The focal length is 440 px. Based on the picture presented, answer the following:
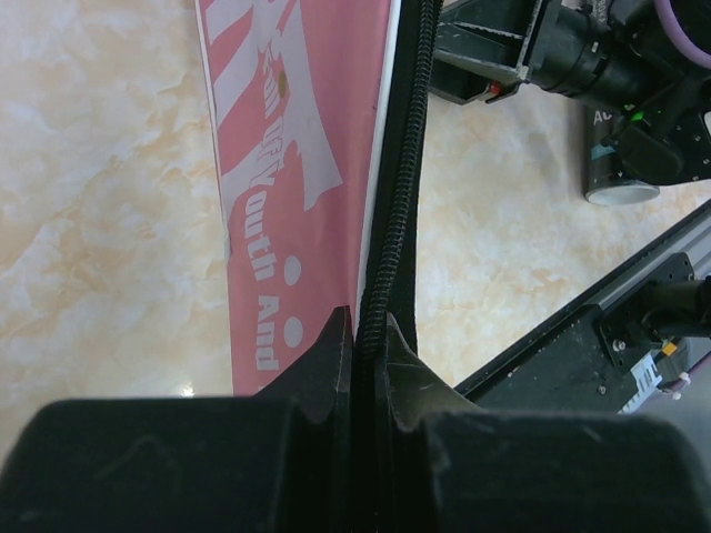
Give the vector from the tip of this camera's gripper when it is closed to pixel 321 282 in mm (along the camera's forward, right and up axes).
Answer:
(4, -15, 14)

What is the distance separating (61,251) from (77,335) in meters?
0.053

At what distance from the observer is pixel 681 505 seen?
1.16 inches

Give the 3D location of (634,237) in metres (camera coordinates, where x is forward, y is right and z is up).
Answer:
(0.521, 0.332, 0.037)

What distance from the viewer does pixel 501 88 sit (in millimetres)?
333

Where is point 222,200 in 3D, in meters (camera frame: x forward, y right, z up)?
(0.297, -0.095, 0.046)

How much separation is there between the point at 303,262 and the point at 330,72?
68 millimetres

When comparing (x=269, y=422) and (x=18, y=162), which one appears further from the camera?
(x=18, y=162)

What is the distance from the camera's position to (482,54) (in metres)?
0.291

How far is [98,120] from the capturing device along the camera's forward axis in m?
0.280

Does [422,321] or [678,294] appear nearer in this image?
[422,321]

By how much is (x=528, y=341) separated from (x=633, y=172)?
17.9cm

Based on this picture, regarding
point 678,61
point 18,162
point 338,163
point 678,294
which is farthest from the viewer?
point 678,294

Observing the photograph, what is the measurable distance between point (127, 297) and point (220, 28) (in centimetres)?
18.9

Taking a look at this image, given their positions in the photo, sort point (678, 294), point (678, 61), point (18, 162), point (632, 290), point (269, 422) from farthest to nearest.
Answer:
1. point (632, 290)
2. point (678, 294)
3. point (678, 61)
4. point (18, 162)
5. point (269, 422)

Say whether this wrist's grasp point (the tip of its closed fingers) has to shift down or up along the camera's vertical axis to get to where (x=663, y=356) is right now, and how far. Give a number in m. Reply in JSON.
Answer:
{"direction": "down", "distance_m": 0.089}

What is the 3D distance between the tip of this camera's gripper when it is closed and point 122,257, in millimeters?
204

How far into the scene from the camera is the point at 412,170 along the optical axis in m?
0.112

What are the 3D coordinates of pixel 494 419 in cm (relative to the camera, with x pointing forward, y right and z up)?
(3.3, 1.0, -1.2)

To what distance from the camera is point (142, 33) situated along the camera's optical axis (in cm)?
29.6

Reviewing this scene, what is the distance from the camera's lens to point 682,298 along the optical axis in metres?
0.456

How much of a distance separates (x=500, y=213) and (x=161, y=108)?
0.310 metres

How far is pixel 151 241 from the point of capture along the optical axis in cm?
28.7

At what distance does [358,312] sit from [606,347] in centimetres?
45.3

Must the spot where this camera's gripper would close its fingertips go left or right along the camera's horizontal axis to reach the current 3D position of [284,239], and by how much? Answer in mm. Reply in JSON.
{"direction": "left", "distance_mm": 33}

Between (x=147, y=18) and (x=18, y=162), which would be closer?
(x=18, y=162)

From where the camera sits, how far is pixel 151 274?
0.285m
